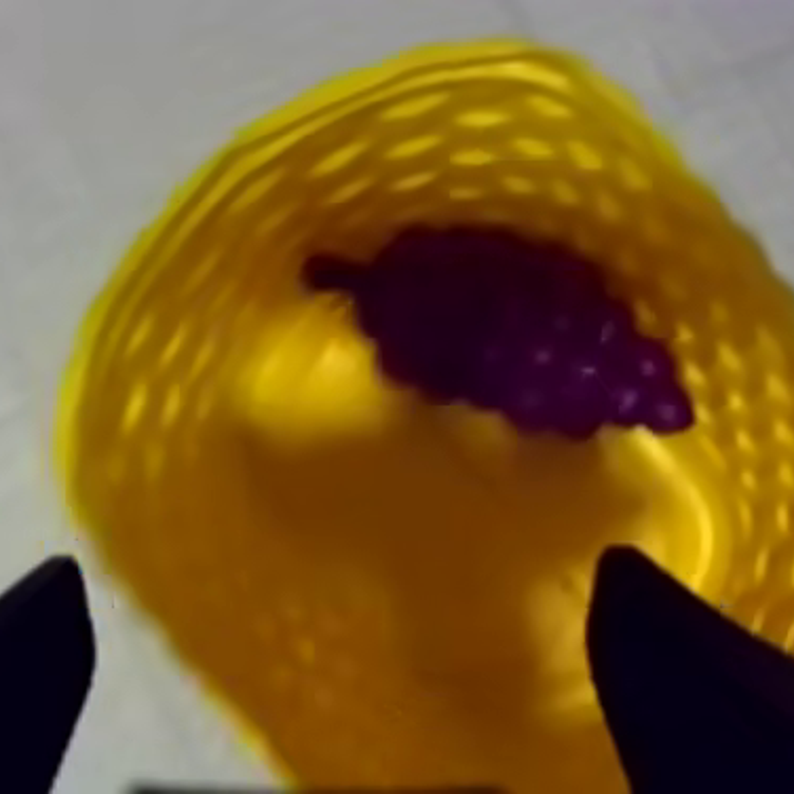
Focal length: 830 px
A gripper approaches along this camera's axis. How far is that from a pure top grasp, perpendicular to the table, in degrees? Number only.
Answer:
4
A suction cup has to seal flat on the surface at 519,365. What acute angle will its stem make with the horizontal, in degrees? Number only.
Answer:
79
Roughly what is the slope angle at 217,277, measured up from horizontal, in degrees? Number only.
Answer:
85
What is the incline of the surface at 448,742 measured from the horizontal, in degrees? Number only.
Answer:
76
